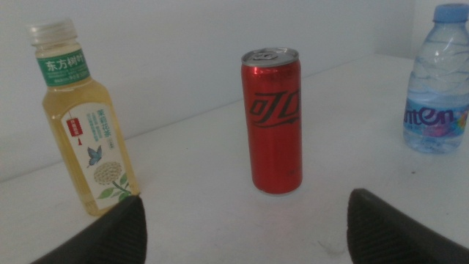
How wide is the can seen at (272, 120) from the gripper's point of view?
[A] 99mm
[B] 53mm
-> B
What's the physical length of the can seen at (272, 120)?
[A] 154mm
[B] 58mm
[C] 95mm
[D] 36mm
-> A
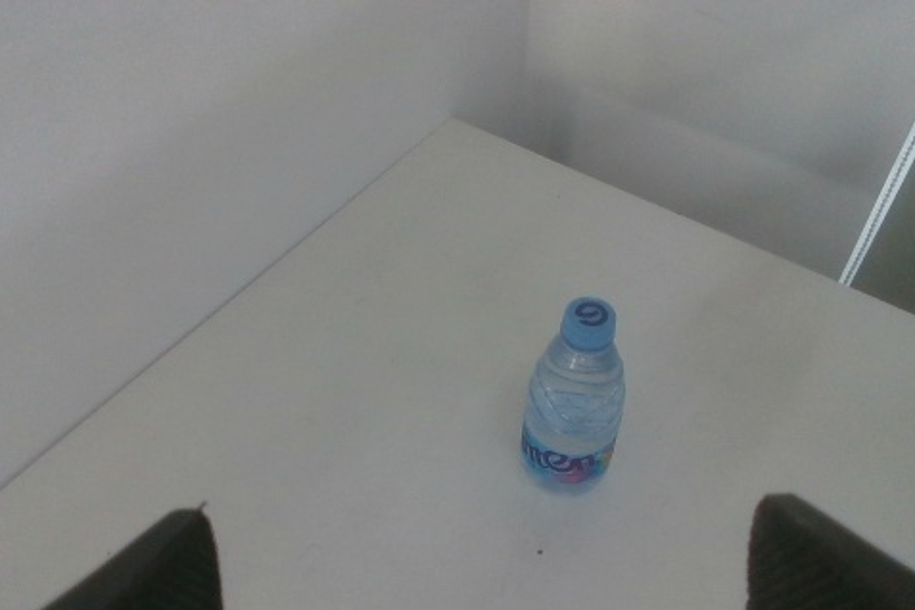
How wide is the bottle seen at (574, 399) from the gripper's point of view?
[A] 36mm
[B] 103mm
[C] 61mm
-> C
